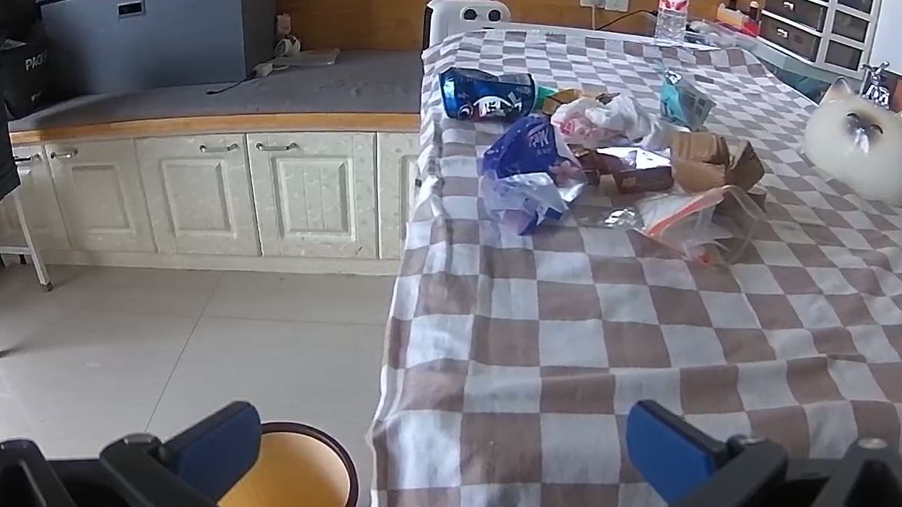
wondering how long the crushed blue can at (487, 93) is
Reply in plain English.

It measures roughly 4.0 inches.

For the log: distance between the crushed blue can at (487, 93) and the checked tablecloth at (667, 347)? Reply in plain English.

14.7 inches or so.

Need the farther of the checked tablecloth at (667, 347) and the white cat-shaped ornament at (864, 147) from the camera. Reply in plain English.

My answer is the white cat-shaped ornament.

